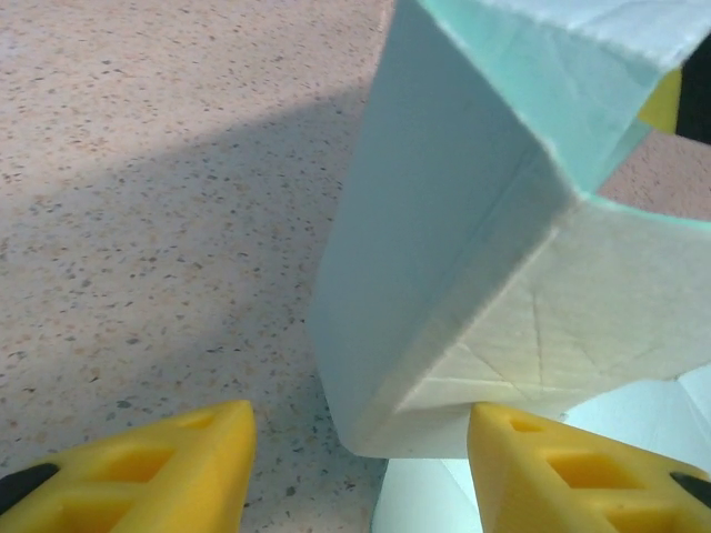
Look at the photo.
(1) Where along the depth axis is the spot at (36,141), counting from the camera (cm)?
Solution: 21.9 centimeters
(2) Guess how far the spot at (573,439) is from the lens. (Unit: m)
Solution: 0.073 meters
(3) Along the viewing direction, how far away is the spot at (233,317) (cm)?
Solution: 20.0 centimeters
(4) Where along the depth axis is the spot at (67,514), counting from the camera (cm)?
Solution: 5.8 centimeters
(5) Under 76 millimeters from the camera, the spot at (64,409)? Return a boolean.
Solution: false
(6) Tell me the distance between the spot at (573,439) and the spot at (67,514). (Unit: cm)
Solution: 7.8 centimeters
